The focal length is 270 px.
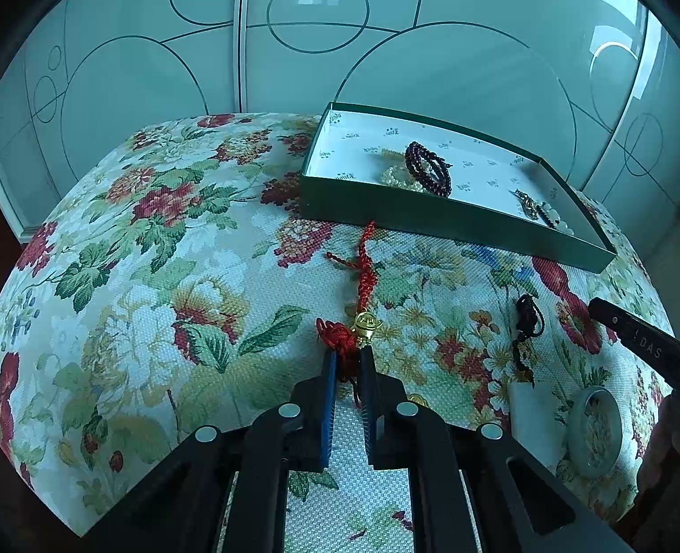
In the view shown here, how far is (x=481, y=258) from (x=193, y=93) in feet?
1.70

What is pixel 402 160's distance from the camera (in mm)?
269

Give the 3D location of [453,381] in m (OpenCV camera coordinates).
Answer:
(0.060, 0.056, 0.128)

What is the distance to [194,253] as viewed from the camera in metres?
0.17

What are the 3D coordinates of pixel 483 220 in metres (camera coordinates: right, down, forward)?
(0.106, -0.043, 0.180)

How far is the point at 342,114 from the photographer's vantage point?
12.30 inches

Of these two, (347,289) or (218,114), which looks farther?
(218,114)

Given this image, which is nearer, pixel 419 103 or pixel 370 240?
pixel 370 240

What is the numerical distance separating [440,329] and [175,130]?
44.1 cm

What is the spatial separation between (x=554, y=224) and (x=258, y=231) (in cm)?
31.2

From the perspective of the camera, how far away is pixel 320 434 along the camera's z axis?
64 mm

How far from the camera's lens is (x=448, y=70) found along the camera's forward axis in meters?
0.31

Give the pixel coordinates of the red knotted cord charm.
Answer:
(366,276)

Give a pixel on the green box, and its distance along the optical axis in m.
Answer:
(435, 214), 0.182 m

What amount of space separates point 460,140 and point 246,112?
352 millimetres

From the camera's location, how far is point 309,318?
0.15 metres

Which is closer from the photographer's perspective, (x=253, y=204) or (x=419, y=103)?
(x=253, y=204)

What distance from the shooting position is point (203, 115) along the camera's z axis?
35.5cm

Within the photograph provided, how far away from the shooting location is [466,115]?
367mm
